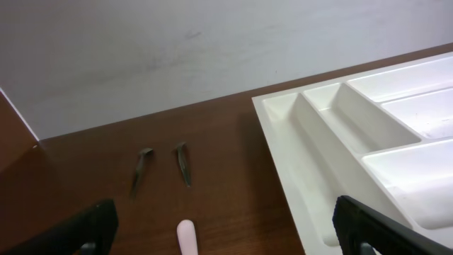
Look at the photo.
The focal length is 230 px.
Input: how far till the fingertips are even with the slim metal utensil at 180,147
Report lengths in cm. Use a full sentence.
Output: Counting only the direction the gripper points, the slim metal utensil at 180,147 is ahead of the jaw tips by 32.0 centimeters.
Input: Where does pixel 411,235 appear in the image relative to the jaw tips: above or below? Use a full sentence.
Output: In the image, pixel 411,235 is below the jaw tips.
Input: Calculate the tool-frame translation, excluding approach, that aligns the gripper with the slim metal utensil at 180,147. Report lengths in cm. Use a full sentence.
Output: To line the gripper up with the slim metal utensil at 180,147 in its own frame, it should move 9.3 centimeters to the left and 16.3 centimeters down.
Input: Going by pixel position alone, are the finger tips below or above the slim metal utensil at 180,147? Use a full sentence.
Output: The finger tips appear below the slim metal utensil at 180,147 in the picture.
